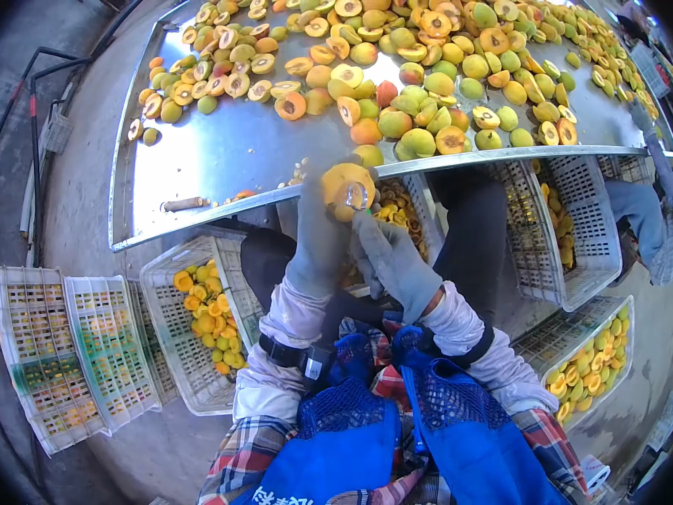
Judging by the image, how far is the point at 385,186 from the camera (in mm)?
745

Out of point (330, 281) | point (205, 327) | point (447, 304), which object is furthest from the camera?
point (205, 327)

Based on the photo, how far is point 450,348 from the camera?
279 millimetres

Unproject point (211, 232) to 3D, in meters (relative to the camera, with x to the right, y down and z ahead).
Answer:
(-0.490, -0.078, 0.929)

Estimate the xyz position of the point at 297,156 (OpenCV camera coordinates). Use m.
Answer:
(-0.078, -0.190, 0.483)

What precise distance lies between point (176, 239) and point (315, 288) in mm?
941

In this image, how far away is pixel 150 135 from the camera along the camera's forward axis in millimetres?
529

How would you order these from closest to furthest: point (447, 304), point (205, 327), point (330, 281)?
point (447, 304)
point (330, 281)
point (205, 327)

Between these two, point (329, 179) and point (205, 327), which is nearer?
point (329, 179)

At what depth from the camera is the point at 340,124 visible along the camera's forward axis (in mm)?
469

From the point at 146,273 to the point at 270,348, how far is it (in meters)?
0.66

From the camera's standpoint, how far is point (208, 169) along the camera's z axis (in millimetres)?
511

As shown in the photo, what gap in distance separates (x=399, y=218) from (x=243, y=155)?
1.409 feet

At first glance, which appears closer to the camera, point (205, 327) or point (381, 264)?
point (381, 264)

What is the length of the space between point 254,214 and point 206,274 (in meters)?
0.29

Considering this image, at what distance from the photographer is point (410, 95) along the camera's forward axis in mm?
410

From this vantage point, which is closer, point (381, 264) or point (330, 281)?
point (381, 264)

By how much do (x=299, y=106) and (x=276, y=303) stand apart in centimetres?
38.2

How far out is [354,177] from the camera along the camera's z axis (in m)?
0.27

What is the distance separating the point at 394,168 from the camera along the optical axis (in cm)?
39.2

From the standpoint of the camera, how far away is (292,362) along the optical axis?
12.44 inches

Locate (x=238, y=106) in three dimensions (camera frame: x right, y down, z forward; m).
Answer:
(-0.231, -0.346, 0.508)

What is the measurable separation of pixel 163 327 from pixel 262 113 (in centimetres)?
70.5
